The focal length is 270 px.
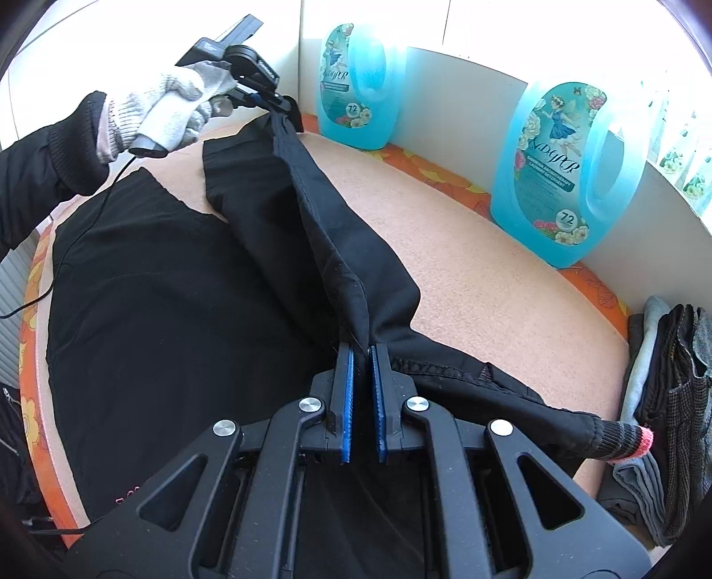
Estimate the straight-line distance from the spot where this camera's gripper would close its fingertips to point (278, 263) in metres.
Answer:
0.107

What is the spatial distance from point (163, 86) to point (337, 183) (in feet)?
0.748

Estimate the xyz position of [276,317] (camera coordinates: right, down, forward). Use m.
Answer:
(-0.057, 0.024, 0.183)

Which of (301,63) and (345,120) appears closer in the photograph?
(345,120)

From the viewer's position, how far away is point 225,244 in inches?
8.85

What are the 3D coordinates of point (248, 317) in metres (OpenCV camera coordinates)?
(-0.077, 0.024, 0.182)

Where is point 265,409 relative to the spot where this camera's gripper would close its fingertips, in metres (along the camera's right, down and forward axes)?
(-0.056, 0.040, 0.016)

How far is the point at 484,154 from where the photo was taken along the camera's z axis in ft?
1.044

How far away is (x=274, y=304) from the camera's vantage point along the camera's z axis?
0.190 m

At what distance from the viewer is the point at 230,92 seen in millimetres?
245

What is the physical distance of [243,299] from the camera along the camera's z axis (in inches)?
7.48

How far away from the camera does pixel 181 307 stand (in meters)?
0.177

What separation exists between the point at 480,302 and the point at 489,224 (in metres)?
0.122

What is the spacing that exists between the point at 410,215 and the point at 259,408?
9.01 inches

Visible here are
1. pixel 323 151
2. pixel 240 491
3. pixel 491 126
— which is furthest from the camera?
pixel 323 151

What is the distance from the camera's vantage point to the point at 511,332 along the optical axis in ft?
0.645

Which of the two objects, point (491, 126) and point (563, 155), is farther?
point (491, 126)

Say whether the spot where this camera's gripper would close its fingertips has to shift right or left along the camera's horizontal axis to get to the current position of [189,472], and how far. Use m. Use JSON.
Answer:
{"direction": "left", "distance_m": 0.044}

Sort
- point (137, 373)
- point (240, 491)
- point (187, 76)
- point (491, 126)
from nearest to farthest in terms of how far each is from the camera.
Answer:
1. point (240, 491)
2. point (137, 373)
3. point (187, 76)
4. point (491, 126)

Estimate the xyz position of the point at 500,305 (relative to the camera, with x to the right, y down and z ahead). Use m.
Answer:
(0.122, 0.020, 0.213)

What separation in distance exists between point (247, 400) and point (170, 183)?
31.4 centimetres

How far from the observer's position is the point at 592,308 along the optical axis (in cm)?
22.5

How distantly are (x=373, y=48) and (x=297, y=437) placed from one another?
0.430 meters

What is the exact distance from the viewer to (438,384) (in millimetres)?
131

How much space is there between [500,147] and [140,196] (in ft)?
1.566

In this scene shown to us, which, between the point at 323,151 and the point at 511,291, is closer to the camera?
the point at 511,291

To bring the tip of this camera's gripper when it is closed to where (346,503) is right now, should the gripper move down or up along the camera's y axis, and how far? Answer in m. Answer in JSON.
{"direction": "down", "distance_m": 0.085}
